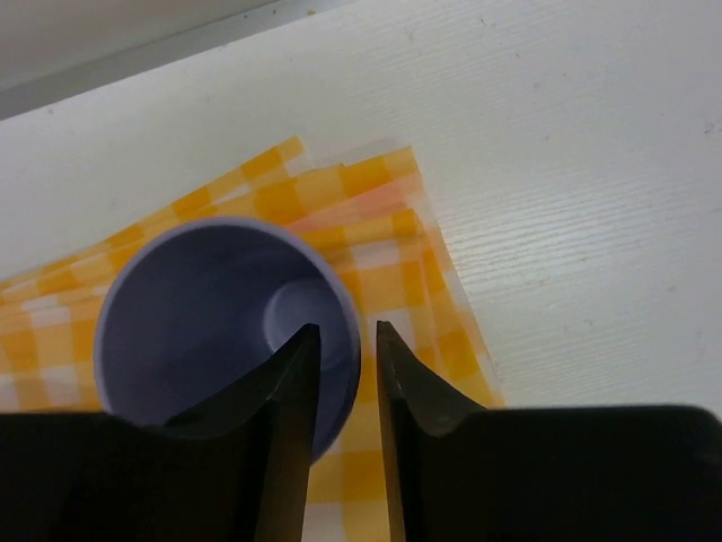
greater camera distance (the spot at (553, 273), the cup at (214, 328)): spot at (553, 273)
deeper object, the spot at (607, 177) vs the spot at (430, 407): spot at (607, 177)
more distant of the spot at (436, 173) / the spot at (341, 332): spot at (436, 173)
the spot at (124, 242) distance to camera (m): 0.28
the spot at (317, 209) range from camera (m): 0.25
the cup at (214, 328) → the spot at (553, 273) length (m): 0.18
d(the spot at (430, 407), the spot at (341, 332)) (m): 0.15
